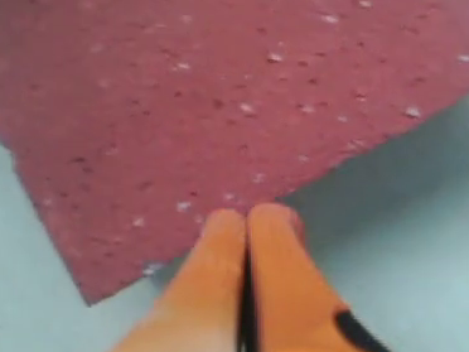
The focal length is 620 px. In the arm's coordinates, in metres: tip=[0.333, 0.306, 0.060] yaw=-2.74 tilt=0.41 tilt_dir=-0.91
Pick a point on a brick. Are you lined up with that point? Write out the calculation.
Brick: at (191, 3)
Where the gripper would land: (272, 201)
Error right in the picture ≈ -0.018 m
Error up in the picture ≈ 0.053 m
Picture right, in the arm's axes = (cos(yaw), sin(yaw)) = (cos(-2.74), sin(-2.74)) = (-0.920, -0.391)
Picture up, in the arm's axes = (-sin(yaw), cos(yaw)) = (0.391, -0.920)
Move = error right × picture right + error up × picture up = -0.018 × (-0.920, -0.391) + 0.053 × (0.391, -0.920) = (0.037, -0.042) m
Goal = tip + move = (0.333, 0.306) + (0.037, -0.042) = (0.370, 0.264) m
Distance to move = √(0.037² + (-0.042)²) = 0.056 m
Lined up (within 0.02 m)? 0.056 ≥ 0.02, so no
